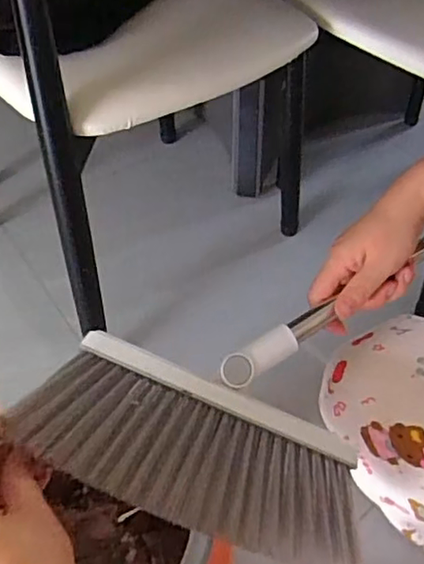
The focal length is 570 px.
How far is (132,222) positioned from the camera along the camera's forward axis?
117.0 centimetres

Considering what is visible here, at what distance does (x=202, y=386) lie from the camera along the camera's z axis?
0.445m

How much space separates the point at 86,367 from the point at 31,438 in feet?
0.184

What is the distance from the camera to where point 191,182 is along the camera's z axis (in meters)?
1.240

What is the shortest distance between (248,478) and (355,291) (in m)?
0.165

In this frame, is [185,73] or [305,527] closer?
[305,527]

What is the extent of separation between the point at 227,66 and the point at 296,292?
1.499 feet

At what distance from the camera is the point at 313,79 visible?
1.189 m

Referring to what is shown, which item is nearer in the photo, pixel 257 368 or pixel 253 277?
pixel 257 368

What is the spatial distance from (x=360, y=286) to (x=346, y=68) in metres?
0.866

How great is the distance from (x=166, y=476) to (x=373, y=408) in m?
0.180

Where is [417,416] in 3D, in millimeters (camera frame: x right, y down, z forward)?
(172, 108, 476)

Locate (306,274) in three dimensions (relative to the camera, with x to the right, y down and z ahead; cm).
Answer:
(18.0, -1.9, 105.4)

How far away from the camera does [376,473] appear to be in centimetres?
51.6

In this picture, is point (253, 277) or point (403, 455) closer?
point (403, 455)

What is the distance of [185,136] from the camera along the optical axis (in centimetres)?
128.6

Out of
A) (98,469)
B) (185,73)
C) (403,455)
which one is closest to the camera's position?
(98,469)

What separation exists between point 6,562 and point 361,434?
0.921ft

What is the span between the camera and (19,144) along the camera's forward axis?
1208 mm

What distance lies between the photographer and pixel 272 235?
111.2cm

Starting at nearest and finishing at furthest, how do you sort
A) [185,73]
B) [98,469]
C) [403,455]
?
[98,469]
[403,455]
[185,73]

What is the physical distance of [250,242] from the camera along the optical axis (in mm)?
1114

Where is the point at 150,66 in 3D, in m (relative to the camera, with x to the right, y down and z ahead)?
(-0.074, -0.271, 0.693)
